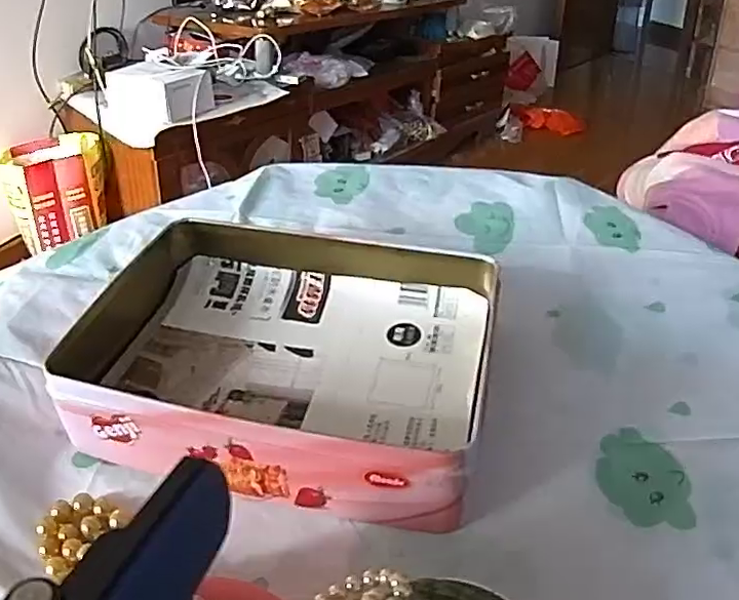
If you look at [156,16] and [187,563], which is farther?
[156,16]

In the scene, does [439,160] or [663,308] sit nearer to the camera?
[663,308]

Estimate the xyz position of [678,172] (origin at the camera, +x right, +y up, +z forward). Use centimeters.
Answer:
(37.2, 15.6, 68.7)

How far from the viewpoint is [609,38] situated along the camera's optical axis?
360.1cm

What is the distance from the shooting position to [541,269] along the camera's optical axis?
412 millimetres

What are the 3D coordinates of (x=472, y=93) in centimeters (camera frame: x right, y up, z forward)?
(33.9, 70.8, 205.9)

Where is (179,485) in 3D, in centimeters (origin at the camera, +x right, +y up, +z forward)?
(-3.2, -3.0, 9.7)

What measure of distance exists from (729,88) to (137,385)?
3.23 metres

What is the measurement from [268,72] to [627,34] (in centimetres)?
342.1

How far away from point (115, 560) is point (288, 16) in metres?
1.54

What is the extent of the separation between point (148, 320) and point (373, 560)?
203mm

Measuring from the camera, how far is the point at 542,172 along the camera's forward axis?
6.760 feet

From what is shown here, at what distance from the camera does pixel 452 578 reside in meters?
0.23

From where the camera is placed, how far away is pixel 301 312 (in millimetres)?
370

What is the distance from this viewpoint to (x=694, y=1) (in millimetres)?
3711

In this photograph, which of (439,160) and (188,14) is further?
(439,160)

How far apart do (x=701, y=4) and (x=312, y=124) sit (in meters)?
3.49

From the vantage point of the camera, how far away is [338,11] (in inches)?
56.52

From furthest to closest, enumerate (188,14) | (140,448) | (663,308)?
(188,14) → (663,308) → (140,448)

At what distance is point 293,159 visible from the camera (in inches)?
61.60

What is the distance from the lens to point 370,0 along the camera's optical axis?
1.49 metres

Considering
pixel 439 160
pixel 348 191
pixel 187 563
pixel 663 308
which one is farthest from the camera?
pixel 439 160
